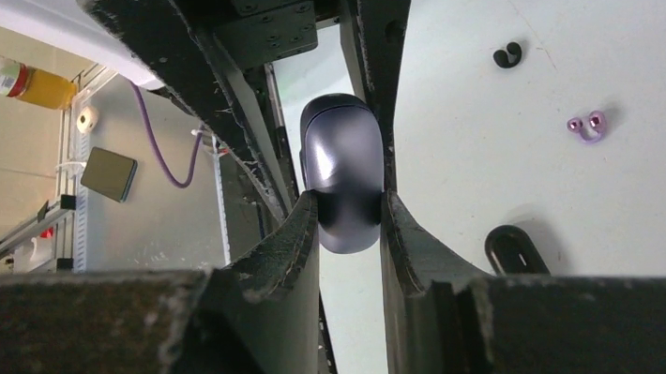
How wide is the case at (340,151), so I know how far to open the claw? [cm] 2.8 centimetres
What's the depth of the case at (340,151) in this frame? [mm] 134 millimetres
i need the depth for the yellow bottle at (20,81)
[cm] 80.3 centimetres
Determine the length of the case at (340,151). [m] 0.058 metres
